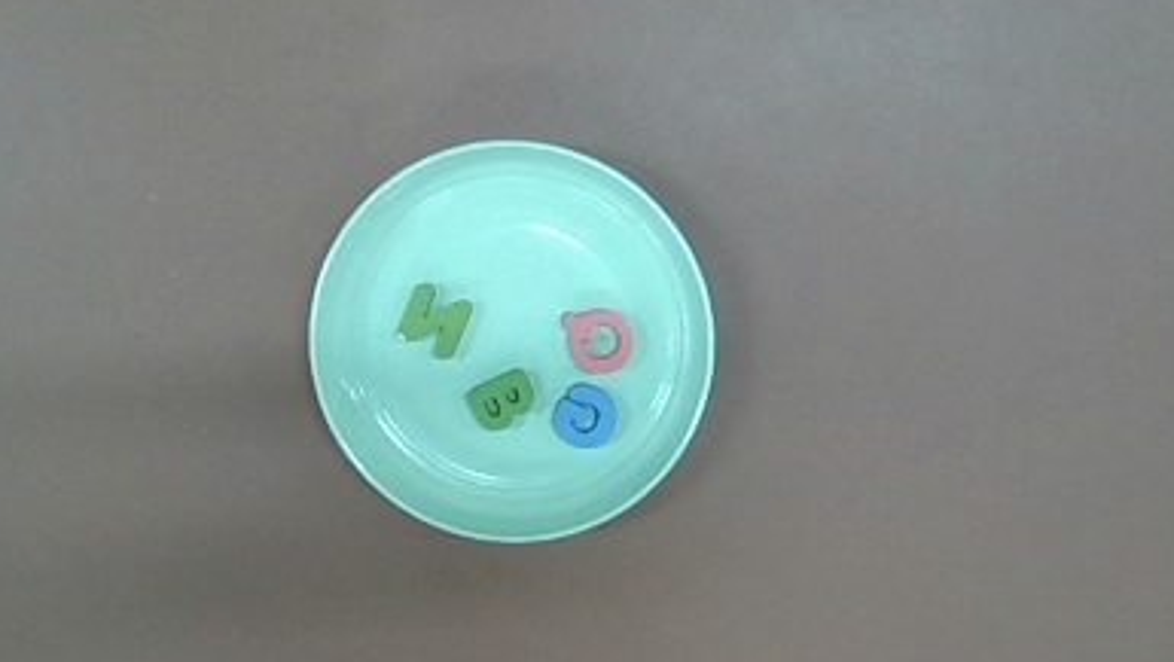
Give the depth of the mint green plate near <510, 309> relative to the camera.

59.5 cm

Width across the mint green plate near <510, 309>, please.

19.6 cm

